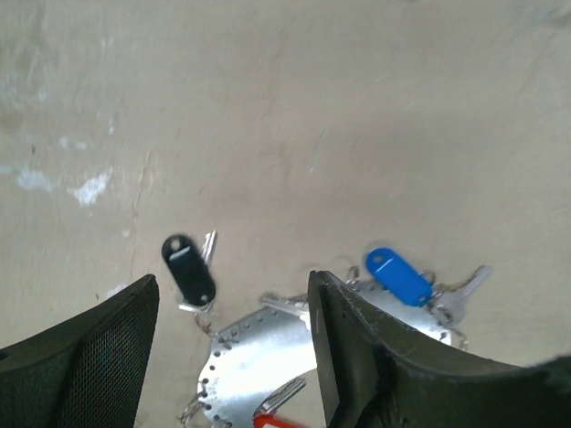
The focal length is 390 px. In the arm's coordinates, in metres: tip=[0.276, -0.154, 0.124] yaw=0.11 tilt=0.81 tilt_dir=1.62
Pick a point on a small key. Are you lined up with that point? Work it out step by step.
Small key: pixel (451, 295)
Spot straight below the gripper: (235, 244)
Gap right in the picture ≈ 0.147 m
Gap up in the picture ≈ -0.035 m
Picture right, in the arm's axes = (cos(yaw), sin(yaw)) = (cos(0.11), sin(0.11)) = (0.994, 0.110)
Picture up, in the arm's axes = (-sin(yaw), cos(yaw)) = (-0.110, 0.994)
Move = gap right × picture right + gap up × picture up = 0.147 × (0.994, 0.110) + (-0.035) × (-0.110, 0.994) = (0.150, -0.019) m
Target = tip + move = (0.276, -0.154) + (0.150, -0.019) = (0.426, -0.173) m
Length of the move = √(0.150² + (-0.019)²) = 0.151 m
Lined up (within 0.02 m)? 0.151 ≥ 0.02, so no
